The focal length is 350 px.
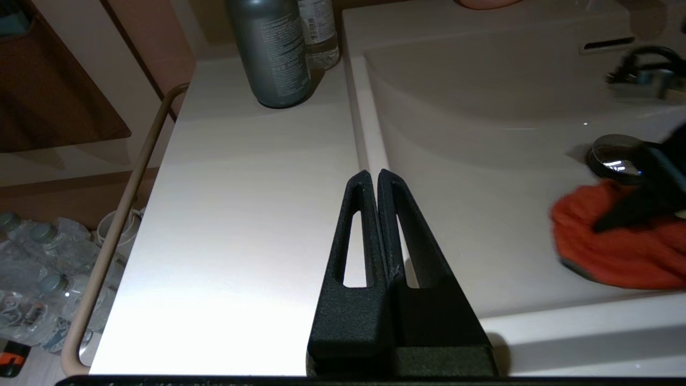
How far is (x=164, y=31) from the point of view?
0.516 meters

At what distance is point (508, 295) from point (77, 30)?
2.144ft

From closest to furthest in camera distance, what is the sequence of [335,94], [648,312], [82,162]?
[648,312] → [335,94] → [82,162]

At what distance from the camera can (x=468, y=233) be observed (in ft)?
1.171

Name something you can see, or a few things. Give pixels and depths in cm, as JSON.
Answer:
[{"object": "towel", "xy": [616, 246], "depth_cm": 32.3}, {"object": "chrome drain plug", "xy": [610, 155], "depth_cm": 40.0}, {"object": "counter", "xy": [241, 214], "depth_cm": 33.6}]

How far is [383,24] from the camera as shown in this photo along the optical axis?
439mm

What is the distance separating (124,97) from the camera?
1.938 ft

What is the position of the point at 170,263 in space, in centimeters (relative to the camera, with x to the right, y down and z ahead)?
(-15.4, 5.7, 30.6)

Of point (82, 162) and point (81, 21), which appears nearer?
point (81, 21)

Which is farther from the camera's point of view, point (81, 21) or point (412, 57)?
point (81, 21)

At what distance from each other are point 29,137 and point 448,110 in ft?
2.414

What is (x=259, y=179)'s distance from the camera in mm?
364

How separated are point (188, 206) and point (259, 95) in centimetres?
16.9

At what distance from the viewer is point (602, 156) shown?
40.1cm

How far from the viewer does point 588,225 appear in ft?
1.128

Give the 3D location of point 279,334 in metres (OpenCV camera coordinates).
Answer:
(-0.048, 0.100, 0.256)

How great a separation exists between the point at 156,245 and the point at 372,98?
0.814 feet

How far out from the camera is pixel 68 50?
513 millimetres
